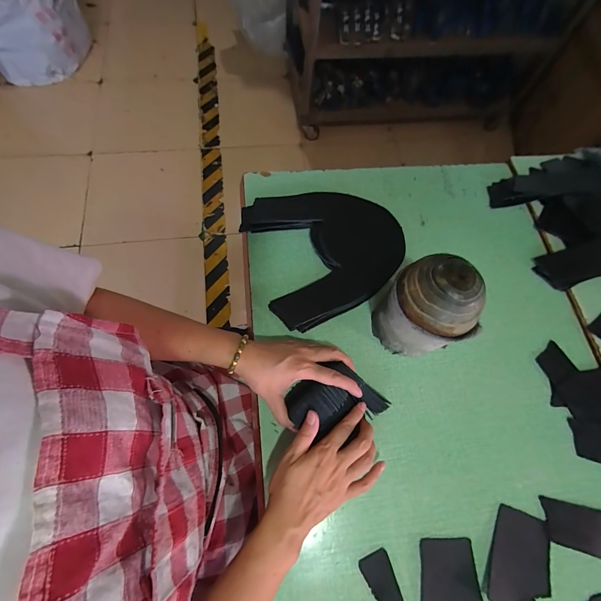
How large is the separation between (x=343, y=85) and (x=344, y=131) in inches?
7.53

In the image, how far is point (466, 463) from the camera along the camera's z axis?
1.352ft

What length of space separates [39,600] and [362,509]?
33.5 cm

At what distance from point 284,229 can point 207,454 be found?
35.5 centimetres

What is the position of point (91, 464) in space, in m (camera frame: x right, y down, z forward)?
(-0.128, 0.101, 0.187)

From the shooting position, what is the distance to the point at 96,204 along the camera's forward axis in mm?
1555

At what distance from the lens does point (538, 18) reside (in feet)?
3.91

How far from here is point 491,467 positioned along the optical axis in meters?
0.41

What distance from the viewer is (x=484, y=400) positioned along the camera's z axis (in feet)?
1.45

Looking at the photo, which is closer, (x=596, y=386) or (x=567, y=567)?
(x=567, y=567)

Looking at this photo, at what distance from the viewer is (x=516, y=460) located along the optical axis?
1.367 feet

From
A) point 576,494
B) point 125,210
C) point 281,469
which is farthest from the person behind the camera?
point 125,210

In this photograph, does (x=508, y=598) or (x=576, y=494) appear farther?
(x=576, y=494)

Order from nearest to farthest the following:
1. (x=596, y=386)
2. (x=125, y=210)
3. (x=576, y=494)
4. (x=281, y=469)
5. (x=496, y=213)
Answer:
1. (x=281, y=469)
2. (x=576, y=494)
3. (x=596, y=386)
4. (x=496, y=213)
5. (x=125, y=210)

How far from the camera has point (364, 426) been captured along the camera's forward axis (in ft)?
1.25

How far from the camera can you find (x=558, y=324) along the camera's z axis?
490 millimetres

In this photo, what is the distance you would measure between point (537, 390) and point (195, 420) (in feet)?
1.59

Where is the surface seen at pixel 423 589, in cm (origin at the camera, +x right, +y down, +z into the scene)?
(14.6, 34.3, 36.2)

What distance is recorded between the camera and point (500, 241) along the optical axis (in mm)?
542

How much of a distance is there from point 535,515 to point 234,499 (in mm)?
391

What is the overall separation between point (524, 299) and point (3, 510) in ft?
2.08

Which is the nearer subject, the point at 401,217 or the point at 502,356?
the point at 502,356

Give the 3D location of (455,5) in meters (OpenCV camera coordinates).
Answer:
(0.579, -1.101, 1.138)
